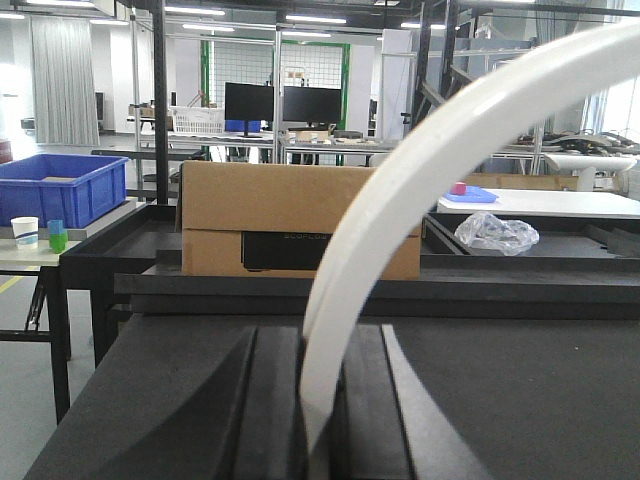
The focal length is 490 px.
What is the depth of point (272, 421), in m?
0.07
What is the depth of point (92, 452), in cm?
57.9
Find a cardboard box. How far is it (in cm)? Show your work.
Location: (256, 220)
Opposite edges: (273, 276), (277, 165)
Span in the image = √((277 − 273)² + (276 − 165)²) = 111 px
Physical span ≈ 21.0 cm
Distance from the camera = focal length × physical span ÷ span in the image = 490 × 21.0 ÷ 111 = 92.7 cm
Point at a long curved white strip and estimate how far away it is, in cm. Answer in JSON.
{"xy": [576, 65], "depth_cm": 7.2}
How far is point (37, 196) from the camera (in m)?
1.39
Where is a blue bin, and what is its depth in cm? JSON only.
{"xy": [83, 187], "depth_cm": 144.6}
